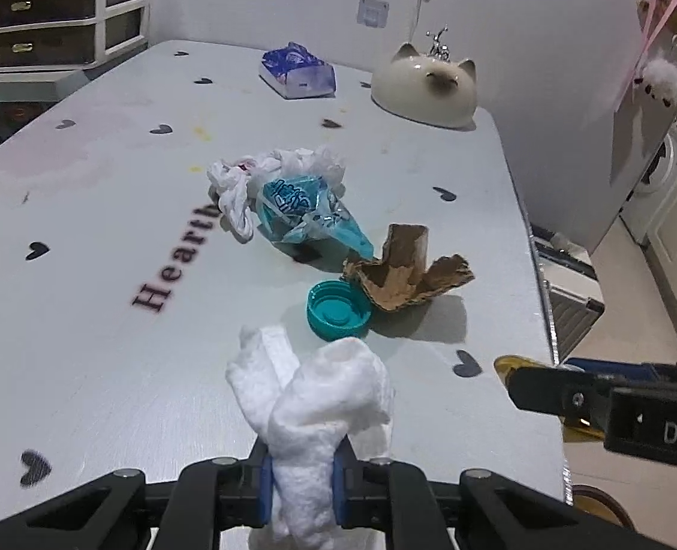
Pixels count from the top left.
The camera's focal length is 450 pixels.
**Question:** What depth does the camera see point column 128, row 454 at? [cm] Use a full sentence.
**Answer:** Point column 128, row 454 is at a depth of 23.9 cm.

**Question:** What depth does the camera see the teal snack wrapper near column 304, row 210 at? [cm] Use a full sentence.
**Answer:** The teal snack wrapper near column 304, row 210 is at a depth of 37.7 cm.

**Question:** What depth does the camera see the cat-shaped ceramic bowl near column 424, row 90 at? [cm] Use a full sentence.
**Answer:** The cat-shaped ceramic bowl near column 424, row 90 is at a depth of 65.0 cm.

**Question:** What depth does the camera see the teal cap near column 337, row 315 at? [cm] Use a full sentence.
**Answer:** The teal cap near column 337, row 315 is at a depth of 35.2 cm.

